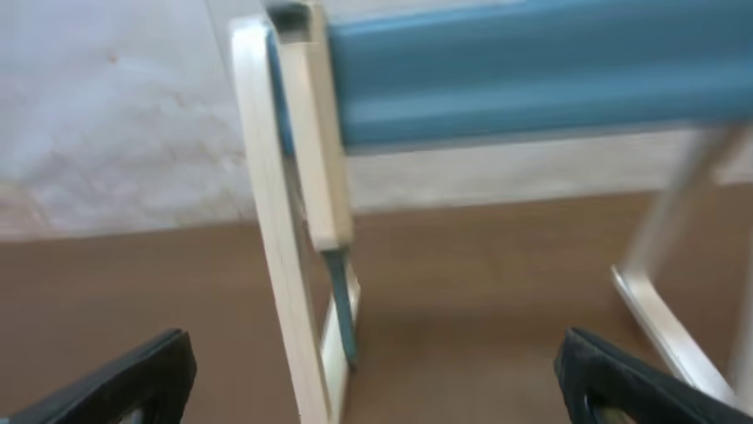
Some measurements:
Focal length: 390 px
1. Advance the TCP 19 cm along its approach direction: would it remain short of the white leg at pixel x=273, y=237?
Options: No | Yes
No
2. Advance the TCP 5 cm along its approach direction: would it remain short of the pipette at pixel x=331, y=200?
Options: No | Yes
Yes
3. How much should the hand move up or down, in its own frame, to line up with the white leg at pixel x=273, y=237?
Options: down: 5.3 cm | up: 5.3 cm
down: 5.3 cm
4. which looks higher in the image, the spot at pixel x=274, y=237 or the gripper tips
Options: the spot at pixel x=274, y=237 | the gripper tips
the spot at pixel x=274, y=237
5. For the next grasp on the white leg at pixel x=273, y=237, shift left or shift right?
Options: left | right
left
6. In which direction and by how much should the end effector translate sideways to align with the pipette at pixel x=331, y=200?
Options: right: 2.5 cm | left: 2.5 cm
left: 2.5 cm
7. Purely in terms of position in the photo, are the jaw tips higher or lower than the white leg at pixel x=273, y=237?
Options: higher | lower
lower
